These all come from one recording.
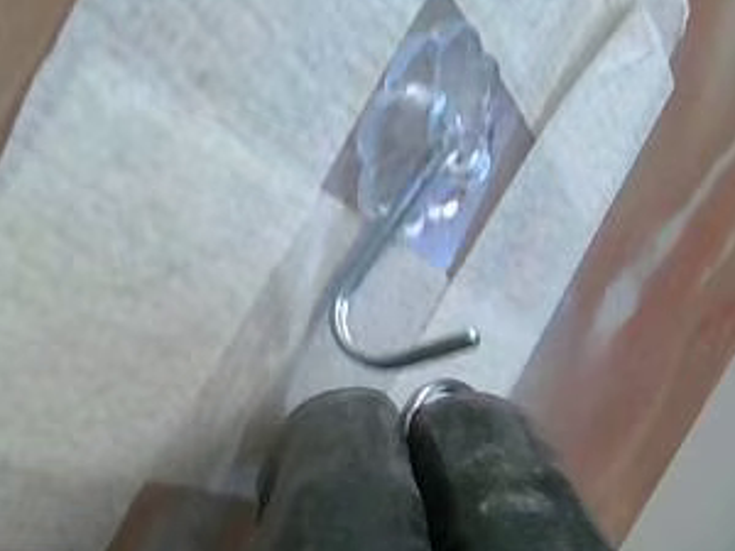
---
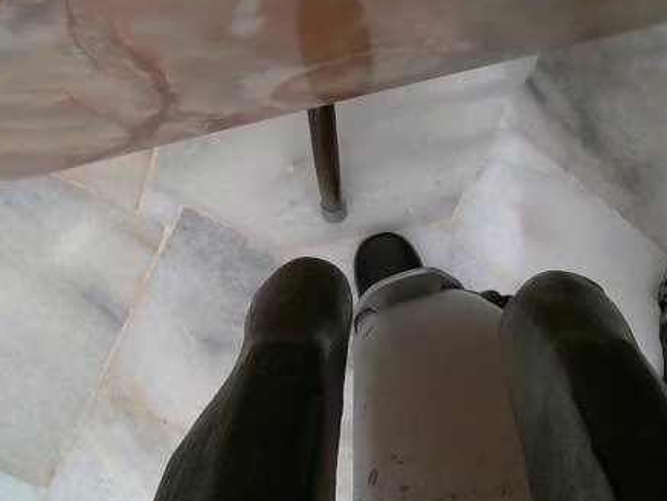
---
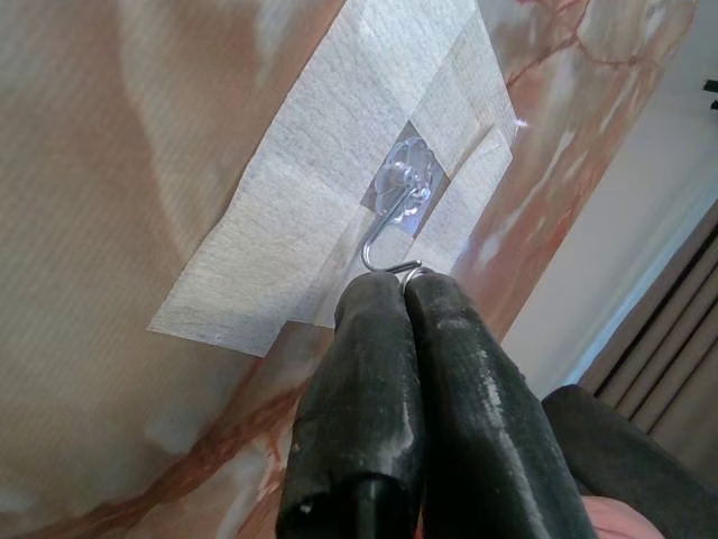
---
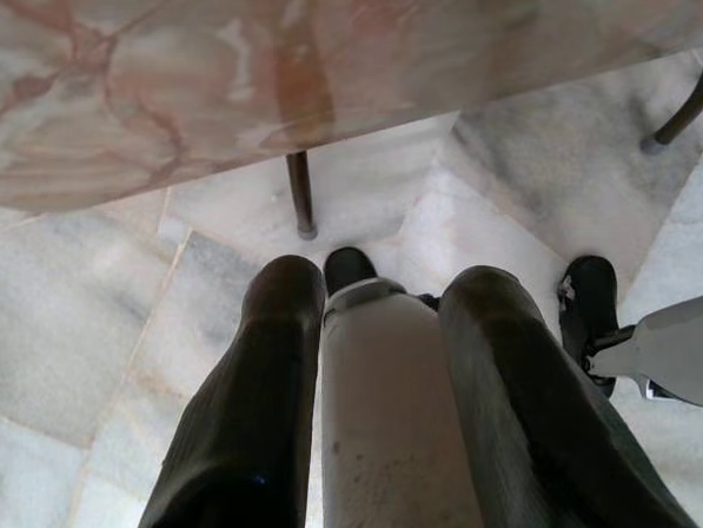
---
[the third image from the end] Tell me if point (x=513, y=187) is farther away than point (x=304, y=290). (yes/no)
yes
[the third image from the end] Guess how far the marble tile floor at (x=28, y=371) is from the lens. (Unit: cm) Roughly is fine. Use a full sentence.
In camera coordinates, the marble tile floor at (x=28, y=371) has a depth of 66 centimetres.
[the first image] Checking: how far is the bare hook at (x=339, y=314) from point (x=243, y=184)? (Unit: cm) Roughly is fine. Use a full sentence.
Measured point to point, the bare hook at (x=339, y=314) and point (x=243, y=184) are 2 centimetres apart.
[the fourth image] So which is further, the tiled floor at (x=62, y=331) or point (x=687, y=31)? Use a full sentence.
Of the tiled floor at (x=62, y=331) and point (x=687, y=31), the one sitting further away is the tiled floor at (x=62, y=331).
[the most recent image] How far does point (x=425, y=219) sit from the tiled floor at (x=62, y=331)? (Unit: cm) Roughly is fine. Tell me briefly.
Straight-line distance, the tiled floor at (x=62, y=331) to point (x=425, y=219): 51 centimetres.
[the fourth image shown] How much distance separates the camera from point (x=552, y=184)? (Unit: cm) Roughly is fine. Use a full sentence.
In camera coordinates, point (x=552, y=184) has a depth of 64 centimetres.
